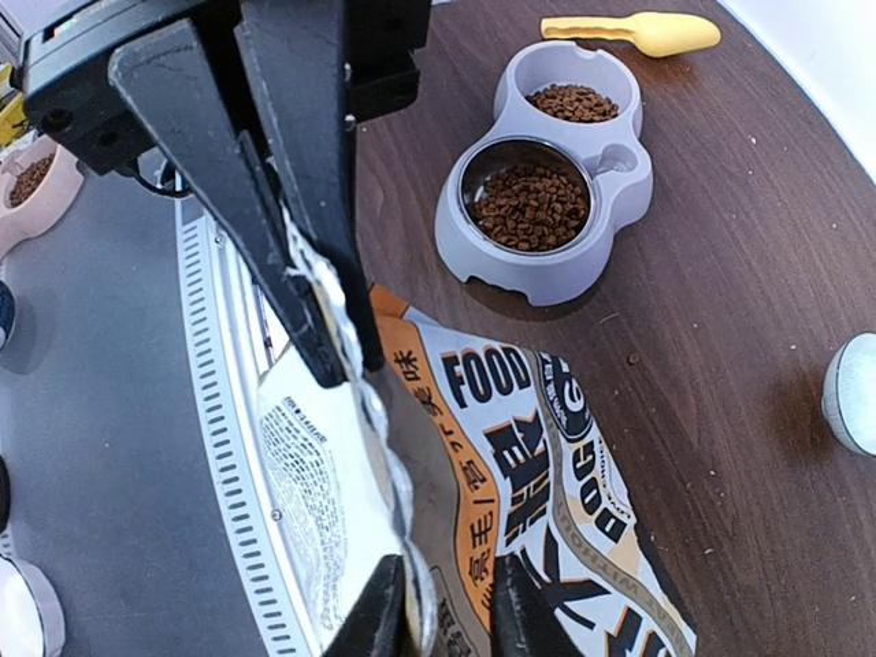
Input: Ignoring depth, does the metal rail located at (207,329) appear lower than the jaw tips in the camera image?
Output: no
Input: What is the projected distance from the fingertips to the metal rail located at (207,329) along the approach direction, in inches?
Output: about 11.9 inches
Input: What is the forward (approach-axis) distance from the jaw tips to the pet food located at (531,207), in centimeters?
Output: about 31.5 centimeters
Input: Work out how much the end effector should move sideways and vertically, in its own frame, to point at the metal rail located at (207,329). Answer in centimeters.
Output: left by 22.8 centimeters, then down by 7.7 centimeters
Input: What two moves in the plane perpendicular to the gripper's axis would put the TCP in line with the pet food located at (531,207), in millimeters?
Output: right by 68 millimeters, then up by 28 millimeters
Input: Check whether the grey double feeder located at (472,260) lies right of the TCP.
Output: yes
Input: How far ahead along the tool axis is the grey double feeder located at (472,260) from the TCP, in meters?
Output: about 0.298 meters
